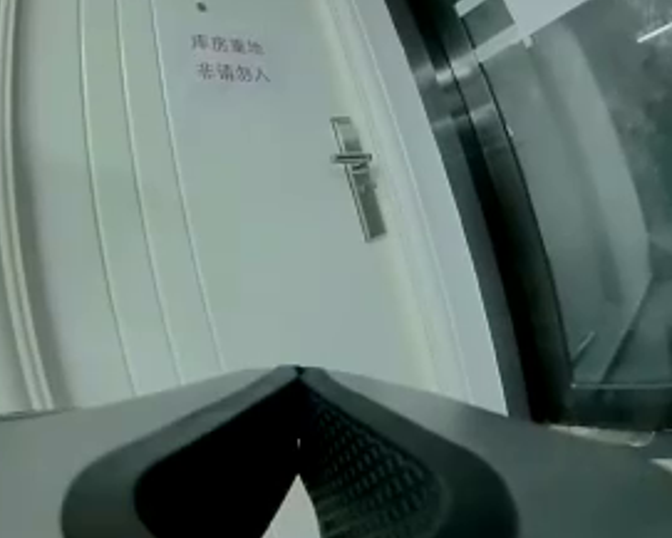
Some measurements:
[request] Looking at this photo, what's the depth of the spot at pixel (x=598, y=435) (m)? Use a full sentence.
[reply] Measured from the camera, the spot at pixel (x=598, y=435) is 1.072 m away.
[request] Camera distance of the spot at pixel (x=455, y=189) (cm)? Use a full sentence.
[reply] The camera sees the spot at pixel (x=455, y=189) at a depth of 113.3 cm.
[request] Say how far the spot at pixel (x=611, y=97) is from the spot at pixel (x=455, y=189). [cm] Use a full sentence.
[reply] The distance separating the spot at pixel (x=611, y=97) and the spot at pixel (x=455, y=189) is roughly 52.6 cm.
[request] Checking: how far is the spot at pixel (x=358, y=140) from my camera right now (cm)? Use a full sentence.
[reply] Seen from the camera, the spot at pixel (x=358, y=140) lies at a depth of 95.7 cm.
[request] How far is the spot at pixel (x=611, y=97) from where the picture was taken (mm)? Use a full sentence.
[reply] The range from the camera to the spot at pixel (x=611, y=97) is 810 mm.
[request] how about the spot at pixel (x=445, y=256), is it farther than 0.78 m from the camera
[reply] Yep.
